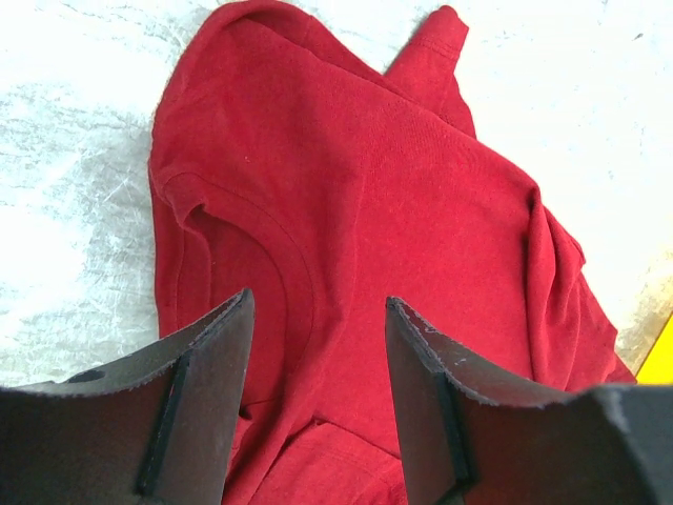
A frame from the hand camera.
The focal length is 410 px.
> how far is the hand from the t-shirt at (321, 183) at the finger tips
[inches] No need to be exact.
It's 5 inches.
